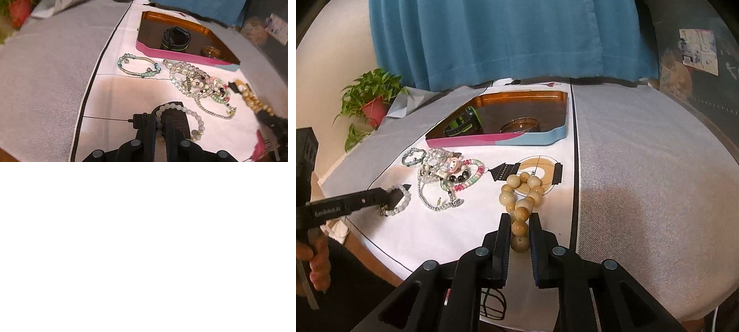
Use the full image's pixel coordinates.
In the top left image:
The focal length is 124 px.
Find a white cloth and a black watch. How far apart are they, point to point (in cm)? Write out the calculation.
White cloth: pixel (120, 99), depth ≈ 13.8 cm
Black watch: pixel (176, 38), depth ≈ 25.0 cm
Gap in the image plane ≈ 14.7 cm
Depth gap = 25.0 − 13.8 = 11.2 cm
Straight-line distance = √(gap in the image plane² + depth gap²) = √(14.7² + 11.2²) = 18.5 cm
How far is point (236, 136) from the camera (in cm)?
13.6
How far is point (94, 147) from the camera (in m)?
0.095
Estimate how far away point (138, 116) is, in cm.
13.0
